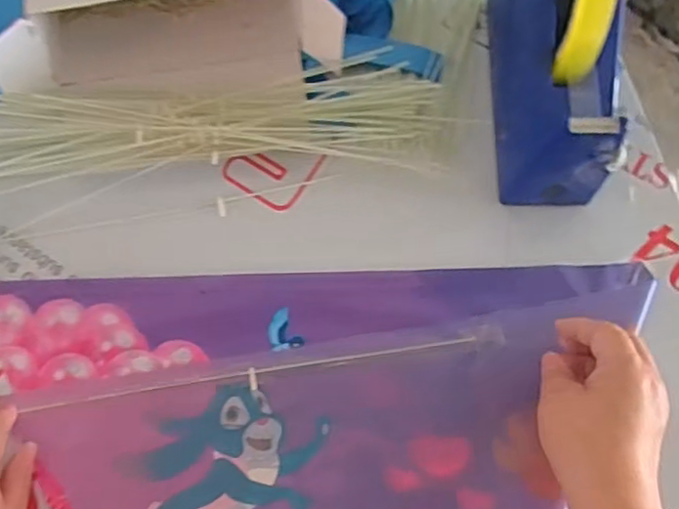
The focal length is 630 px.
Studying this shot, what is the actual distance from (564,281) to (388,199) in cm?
15.1

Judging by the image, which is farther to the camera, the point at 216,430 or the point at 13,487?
the point at 216,430

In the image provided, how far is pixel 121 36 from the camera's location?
0.576 metres

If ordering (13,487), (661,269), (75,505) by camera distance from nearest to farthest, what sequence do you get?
(13,487) < (75,505) < (661,269)

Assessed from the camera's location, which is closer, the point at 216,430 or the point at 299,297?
the point at 216,430

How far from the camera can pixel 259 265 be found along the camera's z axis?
0.515 metres

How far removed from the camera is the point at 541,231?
52.6 centimetres

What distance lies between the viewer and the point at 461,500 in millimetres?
435

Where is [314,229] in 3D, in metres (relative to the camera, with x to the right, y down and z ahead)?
(-0.023, -0.018, 0.524)

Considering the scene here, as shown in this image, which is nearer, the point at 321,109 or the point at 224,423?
the point at 224,423

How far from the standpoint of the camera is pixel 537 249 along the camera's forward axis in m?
0.519

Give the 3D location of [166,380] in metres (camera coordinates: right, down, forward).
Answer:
(-0.132, 0.096, 0.460)

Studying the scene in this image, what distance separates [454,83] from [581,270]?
19.2 cm

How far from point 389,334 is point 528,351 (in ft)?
0.333

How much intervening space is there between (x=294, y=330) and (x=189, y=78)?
0.745 feet

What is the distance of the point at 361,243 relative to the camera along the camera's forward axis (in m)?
0.521

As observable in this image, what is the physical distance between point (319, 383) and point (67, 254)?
0.229 m

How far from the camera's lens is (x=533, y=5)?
513mm

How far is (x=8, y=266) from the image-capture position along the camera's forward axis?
1.599ft

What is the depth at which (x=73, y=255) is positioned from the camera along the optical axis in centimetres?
49.6

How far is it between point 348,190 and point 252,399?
19.1cm

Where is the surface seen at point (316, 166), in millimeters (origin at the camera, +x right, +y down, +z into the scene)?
(-22, -70, 541)

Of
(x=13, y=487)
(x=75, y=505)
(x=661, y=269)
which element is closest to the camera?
(x=13, y=487)
